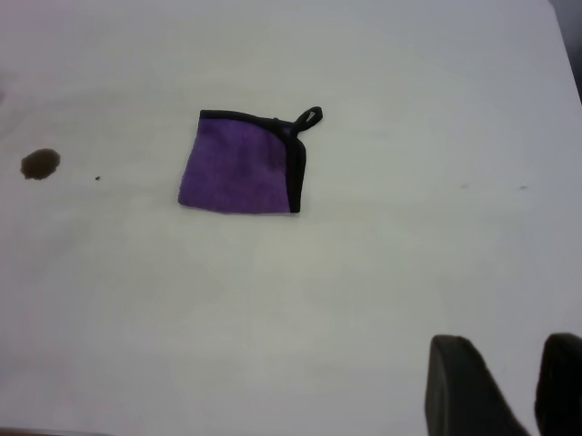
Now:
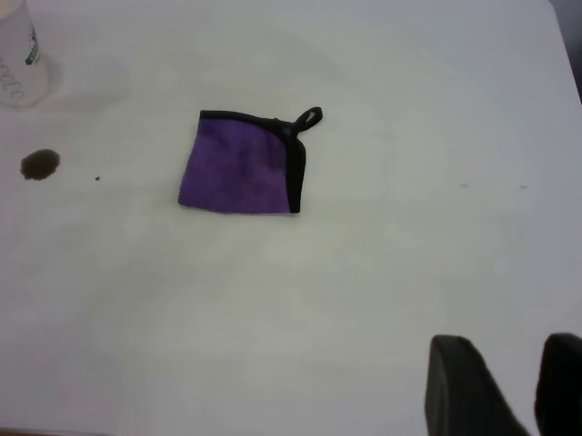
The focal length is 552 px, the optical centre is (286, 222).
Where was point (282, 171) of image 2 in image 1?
[282, 170]
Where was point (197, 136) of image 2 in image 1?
[198, 136]
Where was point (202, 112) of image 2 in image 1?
[202, 111]
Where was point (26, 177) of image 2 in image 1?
[26, 177]
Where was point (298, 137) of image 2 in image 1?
[298, 137]
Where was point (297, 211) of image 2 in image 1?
[298, 210]
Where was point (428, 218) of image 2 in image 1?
[428, 218]
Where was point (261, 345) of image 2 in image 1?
[261, 345]
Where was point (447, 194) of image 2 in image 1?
[447, 194]
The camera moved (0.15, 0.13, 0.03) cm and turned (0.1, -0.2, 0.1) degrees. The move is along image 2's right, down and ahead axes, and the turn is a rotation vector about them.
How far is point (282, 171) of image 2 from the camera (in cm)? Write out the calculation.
Match in image 1: (282, 170)
Lens distortion: small
Corrected for the turn = (282, 170) rotated by (-0.1, 0.2, -0.1) degrees = (284, 171)
Disparity in x = 284 - 282 = 2 px, too small to triangulate
Depth by eye ~ 54.9 cm
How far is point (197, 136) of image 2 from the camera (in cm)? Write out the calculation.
Match in image 1: (198, 136)
Lens distortion: small
Corrected for the turn = (198, 136) rotated by (-0.1, 0.2, -0.1) degrees = (200, 137)
Disparity in x = 200 - 197 = 3 px, too small to triangulate
Depth by eye ~ 57.4 cm
